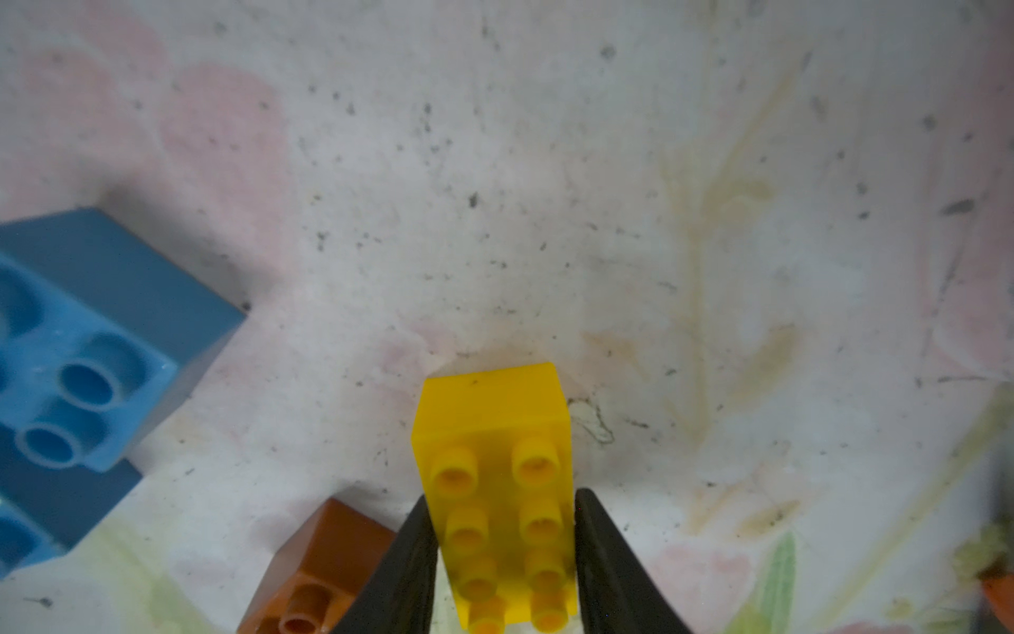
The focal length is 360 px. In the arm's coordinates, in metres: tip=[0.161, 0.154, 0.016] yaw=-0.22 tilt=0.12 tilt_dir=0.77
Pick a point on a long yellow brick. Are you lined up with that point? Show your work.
Long yellow brick: at (495, 412)
Where the gripper would land: (504, 514)
Error right in the image ≈ -0.003 m
Error up in the image ≈ 0.036 m
Image right, in the arm's axes = (cos(yaw), sin(yaw)) = (cos(-0.22), sin(-0.22)) = (0.976, -0.218)
Image up, in the arm's axes = (-sin(yaw), cos(yaw)) = (0.218, 0.976)
Move = error right × image right + error up × image up = -0.003 × (0.976, -0.218) + 0.036 × (0.218, 0.976) = (0.005, 0.036) m
New position = tip + move = (0.161, 0.154) + (0.005, 0.036) = (0.166, 0.190) m
Length of the move = √(0.005² + 0.036²) = 0.036 m
Lined up (within 0.02 m)? 0.036 ≥ 0.02, so no
